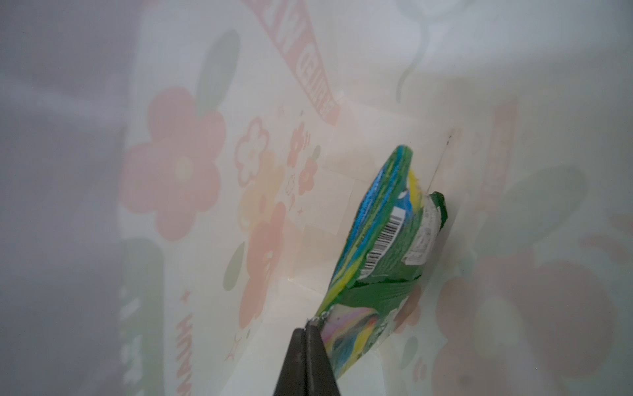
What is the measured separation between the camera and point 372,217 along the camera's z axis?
0.09m

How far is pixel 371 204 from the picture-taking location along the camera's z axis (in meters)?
0.09

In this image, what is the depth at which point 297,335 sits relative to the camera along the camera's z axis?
0.286ft

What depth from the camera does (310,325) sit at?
9.3 cm
